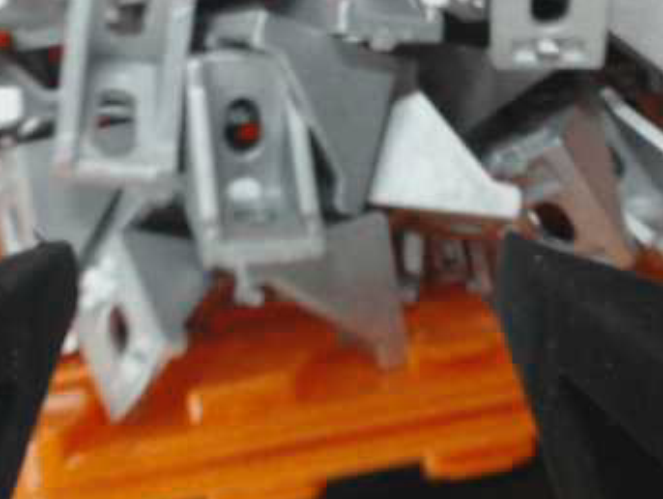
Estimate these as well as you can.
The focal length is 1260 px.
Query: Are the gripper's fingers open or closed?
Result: Open
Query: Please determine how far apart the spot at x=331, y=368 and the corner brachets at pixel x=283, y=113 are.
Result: around 4.4 centimetres
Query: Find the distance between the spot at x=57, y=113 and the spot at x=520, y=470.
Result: around 11.2 centimetres
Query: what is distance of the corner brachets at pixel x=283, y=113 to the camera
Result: around 21.2 centimetres
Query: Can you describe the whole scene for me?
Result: A jumbled heap of grey metal brackets, many with oval holes, sits on and around something bright orange. Two dark gripper fingers reach in from the left and right edges. The picture is somewhat blurry.
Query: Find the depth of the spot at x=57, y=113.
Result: around 21.3 centimetres
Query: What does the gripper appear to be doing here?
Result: It appears to be reaching in to pick up a metal part from a pile.
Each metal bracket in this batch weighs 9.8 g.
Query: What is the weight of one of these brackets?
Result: Each bracket weighs 9.8 g.
